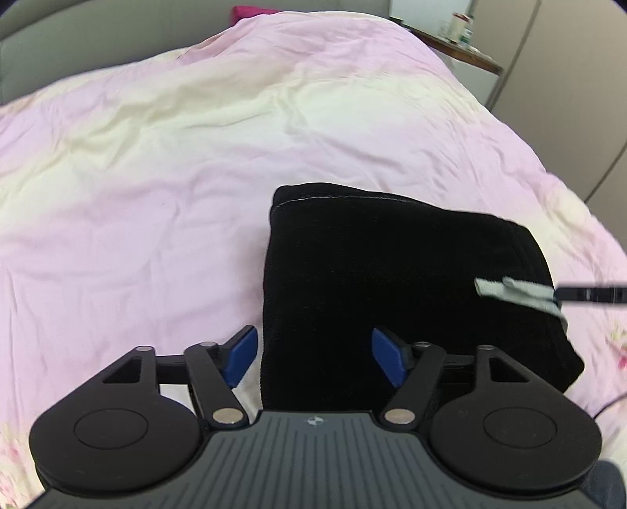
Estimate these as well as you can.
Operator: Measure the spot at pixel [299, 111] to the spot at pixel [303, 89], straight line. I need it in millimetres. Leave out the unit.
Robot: 92
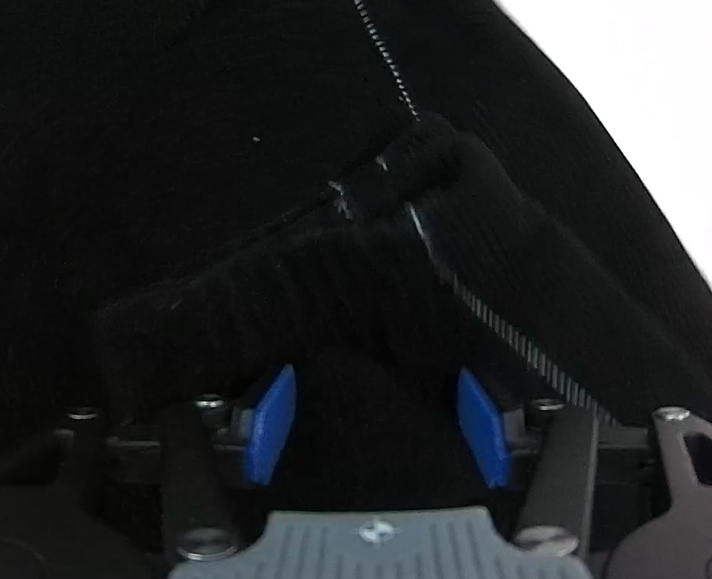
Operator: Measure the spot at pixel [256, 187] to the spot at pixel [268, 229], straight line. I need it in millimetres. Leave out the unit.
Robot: 13
